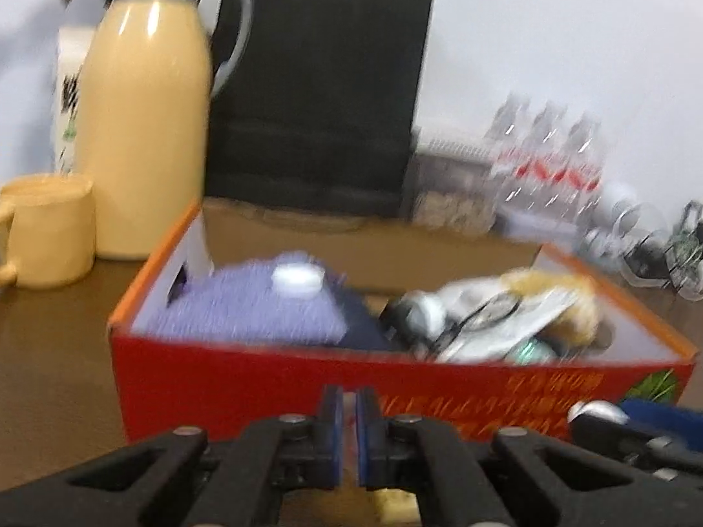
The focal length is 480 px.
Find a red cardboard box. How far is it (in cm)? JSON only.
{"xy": [168, 383], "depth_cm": 19.5}
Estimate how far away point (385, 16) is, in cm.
50.6
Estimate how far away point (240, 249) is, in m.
0.411
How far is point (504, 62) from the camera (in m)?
0.637
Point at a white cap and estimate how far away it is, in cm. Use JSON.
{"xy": [290, 279], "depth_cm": 27.9}
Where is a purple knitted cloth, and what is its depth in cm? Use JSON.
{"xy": [232, 305], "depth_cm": 25.5}
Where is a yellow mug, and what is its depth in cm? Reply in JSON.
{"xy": [46, 215], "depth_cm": 33.5}
